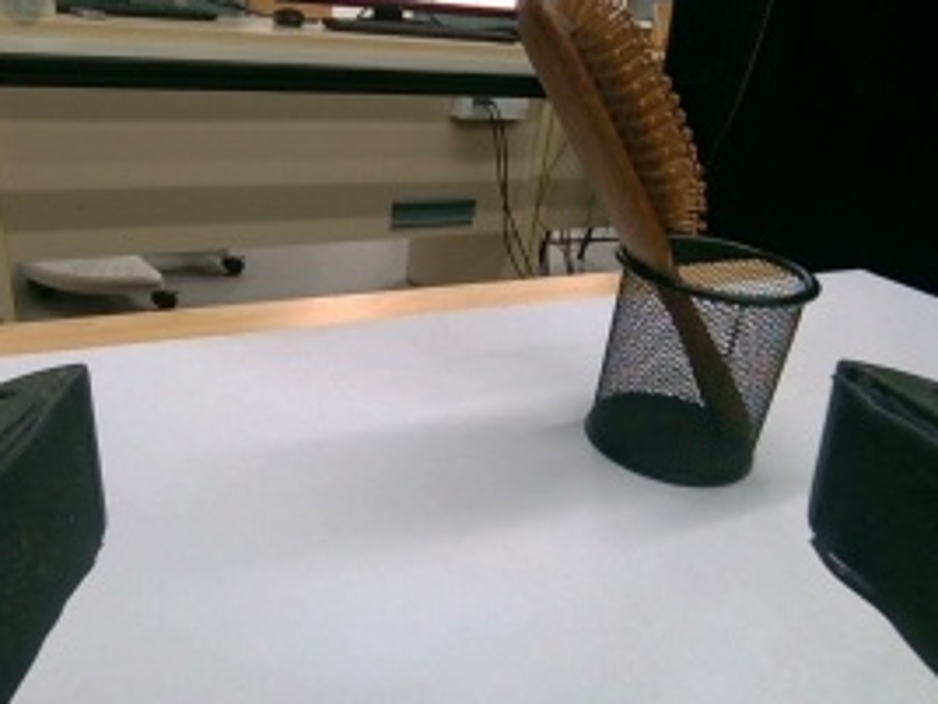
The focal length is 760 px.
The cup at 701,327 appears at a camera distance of 324 mm.
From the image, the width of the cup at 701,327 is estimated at 75 mm.
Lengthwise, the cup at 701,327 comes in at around 123 mm.
